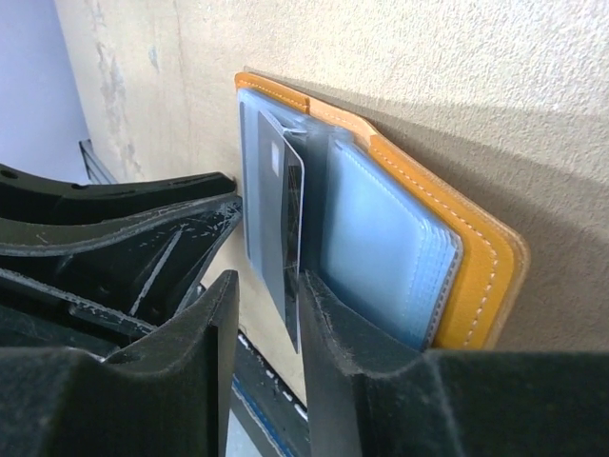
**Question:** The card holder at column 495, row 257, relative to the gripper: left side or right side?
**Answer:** right

